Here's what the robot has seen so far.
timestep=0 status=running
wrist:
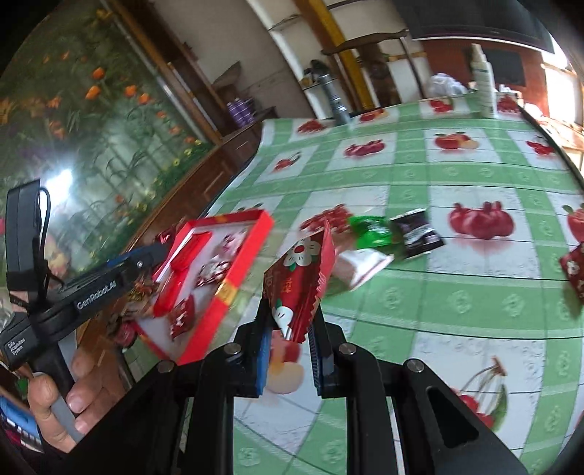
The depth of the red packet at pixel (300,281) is 4 in.
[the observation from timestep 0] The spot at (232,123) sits 58 in from the camera.
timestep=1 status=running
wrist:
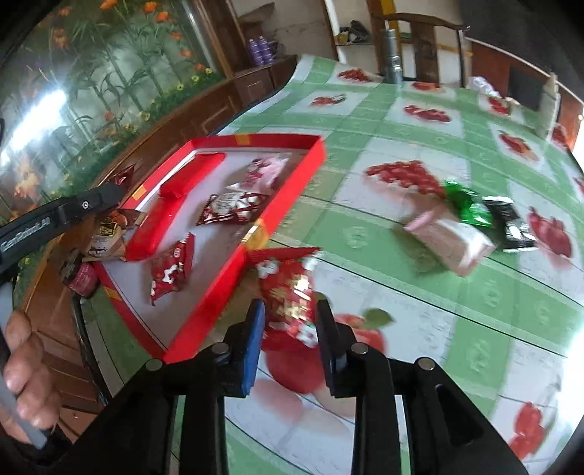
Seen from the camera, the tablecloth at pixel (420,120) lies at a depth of 11 in.
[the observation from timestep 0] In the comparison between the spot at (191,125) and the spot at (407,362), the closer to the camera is the spot at (407,362).
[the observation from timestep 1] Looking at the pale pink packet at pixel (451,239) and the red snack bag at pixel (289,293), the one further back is the pale pink packet.
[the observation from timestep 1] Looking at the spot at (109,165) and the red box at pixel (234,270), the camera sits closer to the red box at pixel (234,270).
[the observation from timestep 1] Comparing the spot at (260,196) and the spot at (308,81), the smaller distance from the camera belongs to the spot at (260,196).
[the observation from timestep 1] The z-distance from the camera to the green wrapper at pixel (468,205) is 6 in.
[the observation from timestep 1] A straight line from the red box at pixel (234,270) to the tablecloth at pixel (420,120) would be 14 in long.
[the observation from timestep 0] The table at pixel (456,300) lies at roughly 6 in from the camera.
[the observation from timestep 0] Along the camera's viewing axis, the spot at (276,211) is 15 in out.
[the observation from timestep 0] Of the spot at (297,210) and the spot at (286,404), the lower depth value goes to the spot at (286,404).
